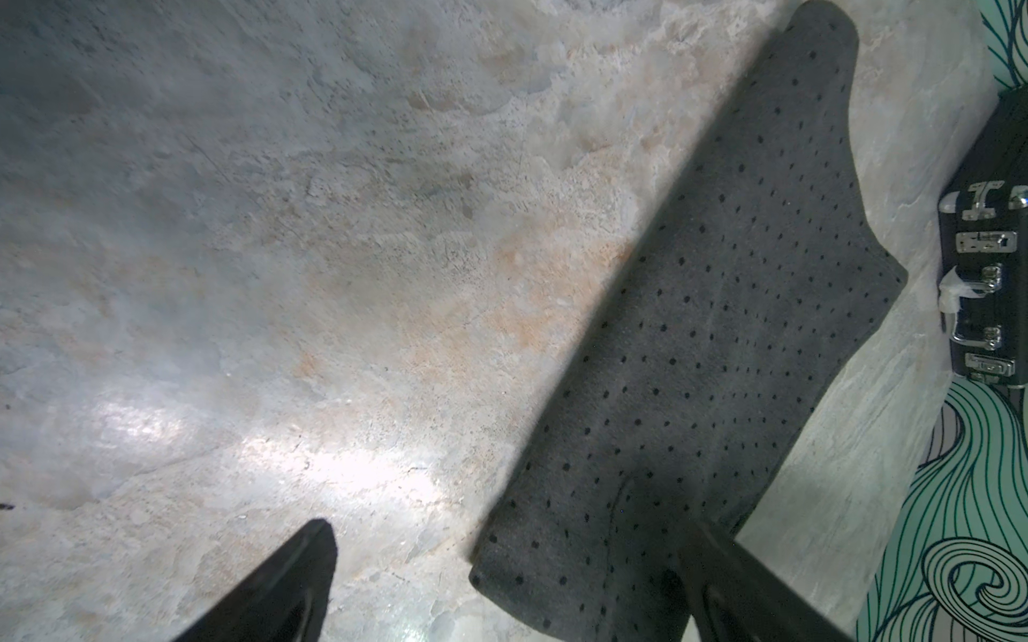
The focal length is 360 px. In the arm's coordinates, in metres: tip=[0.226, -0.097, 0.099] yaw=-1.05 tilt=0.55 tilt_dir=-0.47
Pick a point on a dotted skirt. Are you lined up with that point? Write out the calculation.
Dotted skirt: pixel (723, 344)
Where the gripper would land: (424, 402)
Gap right in the image ≈ 0.198 m
Gap up in the image ≈ 0.009 m
Image right, in the arm's axes = (cos(yaw), sin(yaw)) = (cos(-1.05), sin(-1.05)) = (0.498, -0.867)
Image up, in the arm's axes = (-sin(yaw), cos(yaw)) = (0.867, 0.498)
Move = gap right × image right + gap up × image up = 0.198 × (0.498, -0.867) + 0.009 × (0.867, 0.498) = (0.106, -0.167) m
Target = tip + move = (0.226, -0.097) + (0.106, -0.167) = (0.332, -0.264) m
Length of the move = √(0.106² + (-0.167)²) = 0.198 m
Lined up (within 0.02 m)? 0.198 ≥ 0.02, so no
